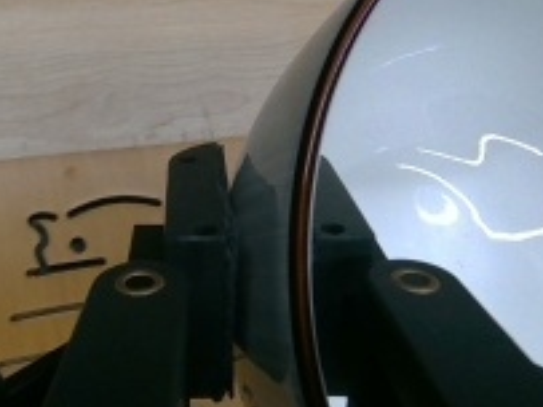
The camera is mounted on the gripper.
Operator: How far away from the viewer does the surface at 167,386 sit? I need it in inches. A rough figure will do. Tell me briefly.
Robot: From where the picture was taken, the surface at 167,386 is about 2 inches away.
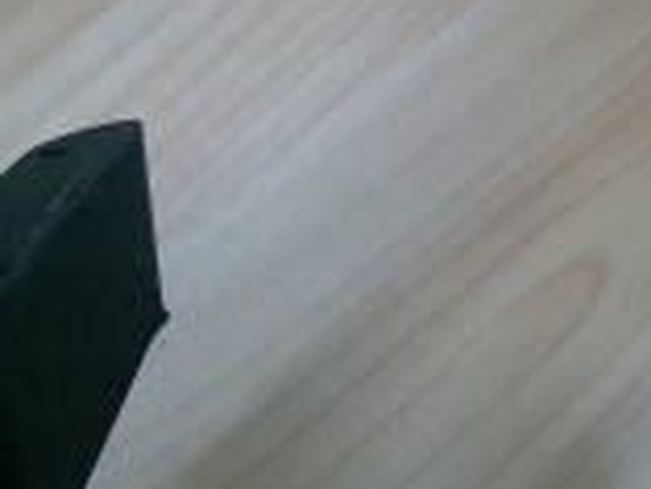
Operator: How far away from the viewer does the surface at 520,35 sit? I need it in inches. A rough figure will do. Tell me briefly.
Robot: From where the picture was taken, the surface at 520,35 is about 6 inches away.
